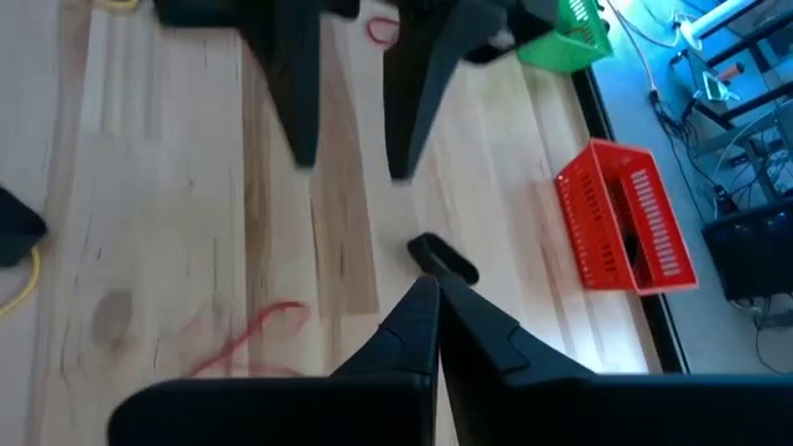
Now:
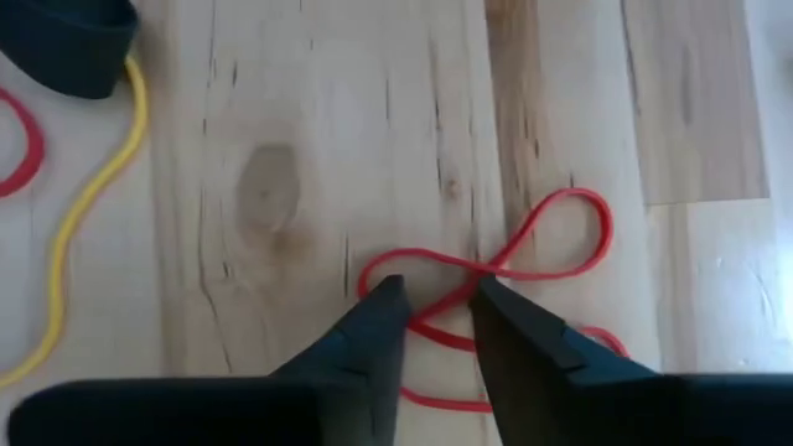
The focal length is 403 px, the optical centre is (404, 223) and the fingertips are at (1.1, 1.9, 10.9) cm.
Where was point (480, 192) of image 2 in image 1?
[234, 310]
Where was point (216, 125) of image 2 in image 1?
[83, 281]
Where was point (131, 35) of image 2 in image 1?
[39, 239]
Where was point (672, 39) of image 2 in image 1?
[336, 239]
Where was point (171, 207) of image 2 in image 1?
[48, 324]
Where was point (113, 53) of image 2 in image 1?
[23, 245]
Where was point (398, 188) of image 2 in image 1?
[189, 312]
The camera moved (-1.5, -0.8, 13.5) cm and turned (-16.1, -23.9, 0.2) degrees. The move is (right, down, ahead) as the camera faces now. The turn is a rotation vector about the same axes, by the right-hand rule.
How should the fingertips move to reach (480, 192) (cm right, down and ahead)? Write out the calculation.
In image 1: (234, 310)
Lens distortion: small
Without the rotation = (234, 310) rotated by (16.1, 23.9, -0.2) degrees = (414, 192)
Shift in x = 414 − 480 = -66 px
Pixels from centre = 414 − 404 = 10 px
Depth = (focal length × move right − pixels from centre × move ahead) / shift = (403 × (-1.5) − 10 × 13.5) / (-66) = (-604.5 − 135) / (-66) = -739.5 / (-66) = 11.2 cm
Right of the camera = (x − centre x) × depth / focal length = (480 − 404) × 11.2 / 403 = 2.1 cm
Down from the camera = (y − centre y) × depth / focal length = (192 − 223) × 11.2 / 403 = -0.9 cm
Offset = (right, down, depth) − fingertips = (2.1, -0.9, 11.2) − (1.1, 1.9, 10.9) = (1.0, -2.8, 0.3) cm
Between the fingers? no
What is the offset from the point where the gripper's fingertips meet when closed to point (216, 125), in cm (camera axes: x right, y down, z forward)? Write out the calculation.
In image 1: (83, 281)
Lens distortion: small
Without the rotation = (83, 281) rotated by (16.1, 23.9, -0.2) degrees = (299, 166)
Shift in x = 299 − 216 = 83 px
Pixels from centre = 299 − 404 = -105 px
Depth = (focal length × move right − pixels from centre × move ahead) / shift = (403 × (-1.5) − (-105) × 13.5) / 83 = (-604.5 − (-1417.5)) / 83 = 813 / 83 = 9.8 cm
Right of the camera = (x − centre x) × depth / focal length = (216 − 404) × 9.8 / 403 = -4.6 cm
Down from the camera = (y − centre y) × depth / focal length = (125 − 223) × 9.8 / 403 = -2.4 cm
Offset = (right, down, depth) − fingertips = (-4.6, -2.4, 9.8) − (1.1, 1.9, 10.9) = (-5.7, -4.3, -1.1) cm
Between the fingers? no
